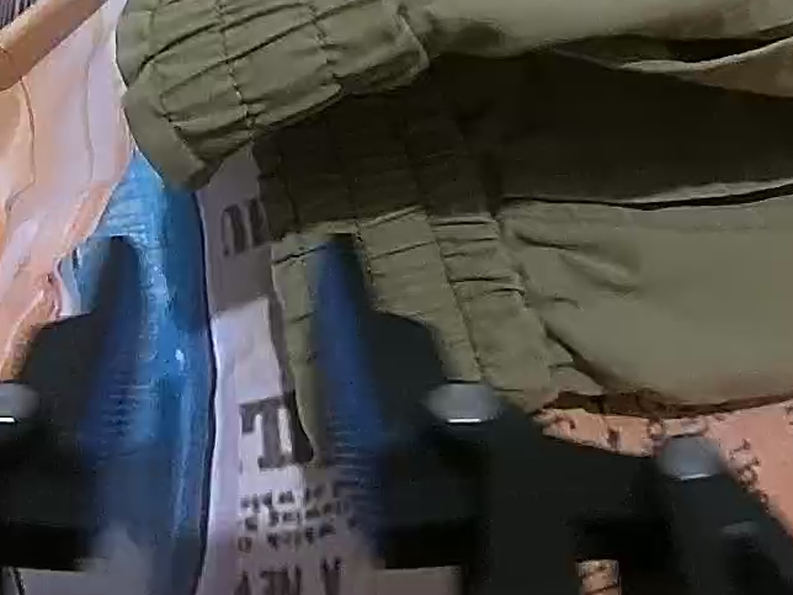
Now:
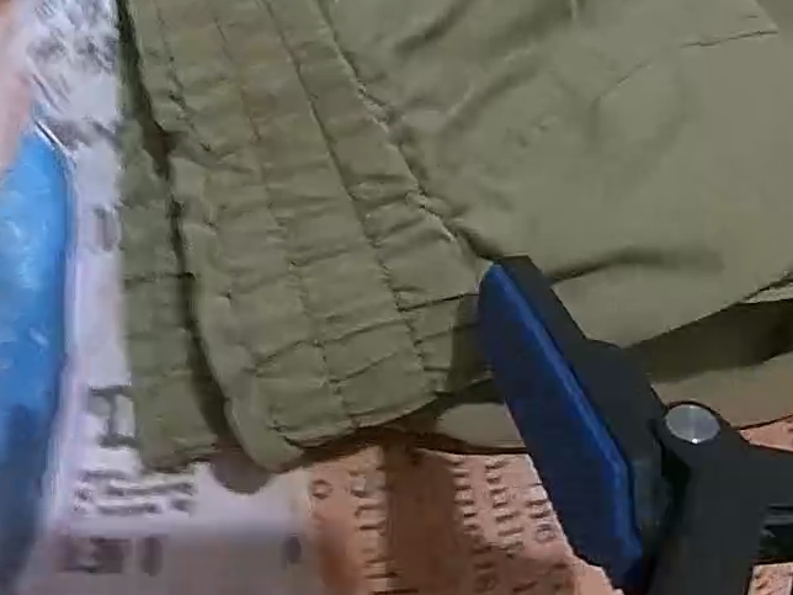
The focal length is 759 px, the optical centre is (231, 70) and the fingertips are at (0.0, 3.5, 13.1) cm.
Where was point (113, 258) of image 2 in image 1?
[252, 258]
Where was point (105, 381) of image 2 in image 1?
[258, 394]
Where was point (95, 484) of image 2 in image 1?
[260, 511]
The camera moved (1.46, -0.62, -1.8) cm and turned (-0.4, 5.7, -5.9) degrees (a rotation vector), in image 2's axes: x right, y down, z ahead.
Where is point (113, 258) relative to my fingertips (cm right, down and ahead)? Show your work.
Same point in image 1: (252, 258)
Lens distortion: small
Without the rotation = (252, 258) rotated by (0.4, -5.7, 5.9) degrees = (157, 250)
Parallax in x = 157 - 113 = 44 px
Pixels from centre = 157 - 231 = -74 px
Depth = (focal length · move right - pixels from centre · move ahead) / parallax = (759 · 1.46 - (-74) · (-1.8)) / 44 = (1108.14 - 133.2) / 44 = 974.94 / 44 = 22.2 cm
Right of the camera ≈ -3.5 cm
Down from the camera ≈ 5.7 cm
Offset = (right, down, depth) - fingertips = (-3.5, 5.7, 22.2) - (0.0, 3.5, 13.1) = (-3.5, 2.2, 9.1) cm
Would the fingertips close on that exact spot? no
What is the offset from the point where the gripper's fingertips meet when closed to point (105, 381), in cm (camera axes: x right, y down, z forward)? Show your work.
Same point in image 1: (258, 394)
Lens distortion: too large to triangulate
Depth by eye ≈ 19.1 cm
Right of the camera ≈ -3.4 cm
Down from the camera ≈ 8.4 cm
Offset = (right, down, depth) - fingertips = (-3.4, 8.4, 19.1) - (0.0, 3.5, 13.1) = (-3.4, 4.9, 6.0) cm
Would the fingertips close on that exact spot? no
